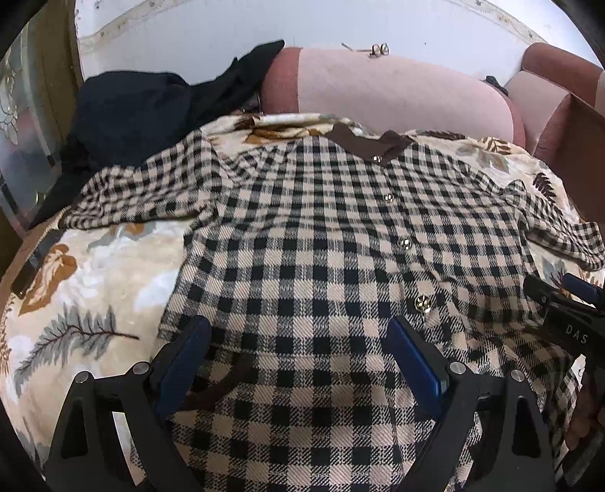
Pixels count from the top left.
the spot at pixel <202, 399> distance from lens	0.128 m
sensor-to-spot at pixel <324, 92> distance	0.460 m
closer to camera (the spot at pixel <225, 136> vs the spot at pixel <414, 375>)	The spot at pixel <414, 375>
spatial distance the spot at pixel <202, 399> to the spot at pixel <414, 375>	0.136 m
